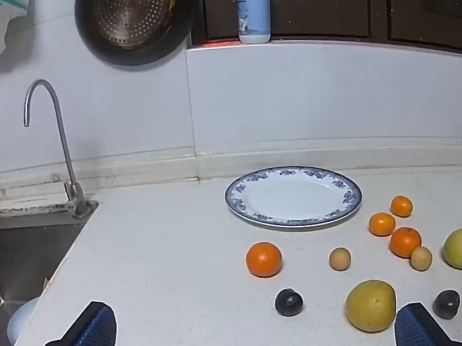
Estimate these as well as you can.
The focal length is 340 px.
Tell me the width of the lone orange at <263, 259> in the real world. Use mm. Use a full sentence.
To grasp the lone orange at <263, 259>, the gripper must open about 41 mm.

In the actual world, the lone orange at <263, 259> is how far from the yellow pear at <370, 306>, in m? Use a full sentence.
The estimated distance from the yellow pear at <370, 306> to the lone orange at <263, 259> is 0.133 m.

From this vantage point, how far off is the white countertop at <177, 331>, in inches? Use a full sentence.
The distance between the lens and the white countertop at <177, 331> is 12.3 in.

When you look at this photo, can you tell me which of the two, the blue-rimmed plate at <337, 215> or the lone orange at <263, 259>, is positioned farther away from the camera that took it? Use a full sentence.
Depth comparison of the blue-rimmed plate at <337, 215> and the lone orange at <263, 259>: the farther is the blue-rimmed plate.

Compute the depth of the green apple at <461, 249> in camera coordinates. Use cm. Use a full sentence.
Relative to the camera, the green apple at <461, 249> sits at a depth of 35.2 cm.

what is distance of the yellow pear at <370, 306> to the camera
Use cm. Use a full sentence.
The distance from the camera to the yellow pear at <370, 306> is 28.1 cm.

